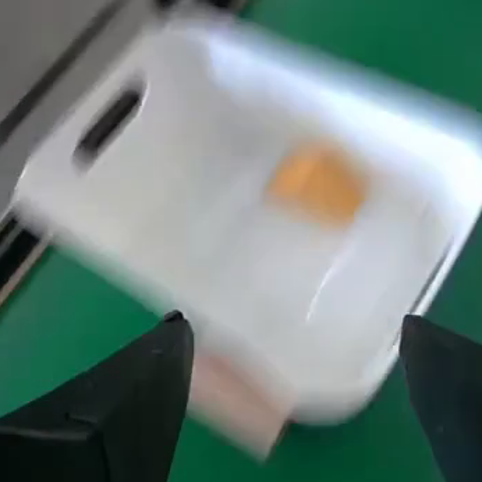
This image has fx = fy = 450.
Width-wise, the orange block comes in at 5.2 cm.
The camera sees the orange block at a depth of 25.2 cm.
